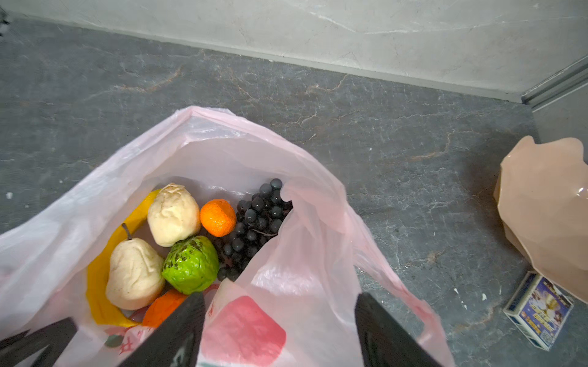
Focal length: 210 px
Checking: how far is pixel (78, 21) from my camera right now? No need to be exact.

About 43cm from the camera.

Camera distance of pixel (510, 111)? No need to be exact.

Maybe 45cm.

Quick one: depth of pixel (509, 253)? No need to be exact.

36cm, roughly.

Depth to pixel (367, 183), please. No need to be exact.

37cm.

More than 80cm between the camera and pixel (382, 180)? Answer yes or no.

no

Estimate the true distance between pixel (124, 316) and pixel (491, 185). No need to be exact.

Somewhere around 63cm.

